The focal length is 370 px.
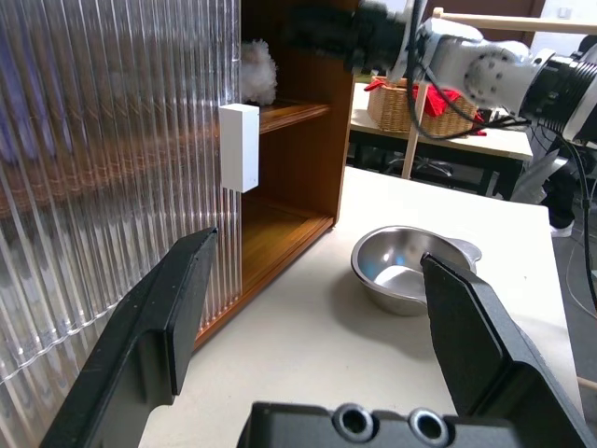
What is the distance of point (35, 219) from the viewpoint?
0.511 ft

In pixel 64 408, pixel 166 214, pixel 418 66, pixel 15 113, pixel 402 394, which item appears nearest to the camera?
pixel 64 408

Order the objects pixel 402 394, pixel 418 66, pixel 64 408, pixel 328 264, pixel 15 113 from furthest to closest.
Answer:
1. pixel 328 264
2. pixel 418 66
3. pixel 402 394
4. pixel 15 113
5. pixel 64 408

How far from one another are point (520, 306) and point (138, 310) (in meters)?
0.412

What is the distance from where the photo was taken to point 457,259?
1.216 feet

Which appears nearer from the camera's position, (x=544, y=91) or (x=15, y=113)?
(x=15, y=113)

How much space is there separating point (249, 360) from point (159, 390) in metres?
0.234

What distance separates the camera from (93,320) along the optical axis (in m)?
0.196

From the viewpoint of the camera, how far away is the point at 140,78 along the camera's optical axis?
0.586 feet

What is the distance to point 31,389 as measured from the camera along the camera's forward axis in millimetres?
178

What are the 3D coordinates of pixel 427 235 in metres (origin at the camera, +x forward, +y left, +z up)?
(0.406, -0.143, -0.011)

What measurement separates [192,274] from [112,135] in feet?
0.412

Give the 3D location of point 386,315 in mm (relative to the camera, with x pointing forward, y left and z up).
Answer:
(351, -84, -86)

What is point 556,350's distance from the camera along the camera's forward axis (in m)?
0.332

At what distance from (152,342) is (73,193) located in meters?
0.129

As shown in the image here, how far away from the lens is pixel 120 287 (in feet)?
0.677

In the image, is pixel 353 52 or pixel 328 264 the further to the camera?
pixel 328 264

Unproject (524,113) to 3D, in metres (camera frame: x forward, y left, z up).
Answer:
(0.310, -0.193, 0.096)

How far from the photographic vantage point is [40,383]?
0.181 m

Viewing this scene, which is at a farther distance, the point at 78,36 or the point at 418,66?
the point at 418,66

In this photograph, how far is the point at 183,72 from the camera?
0.199 m
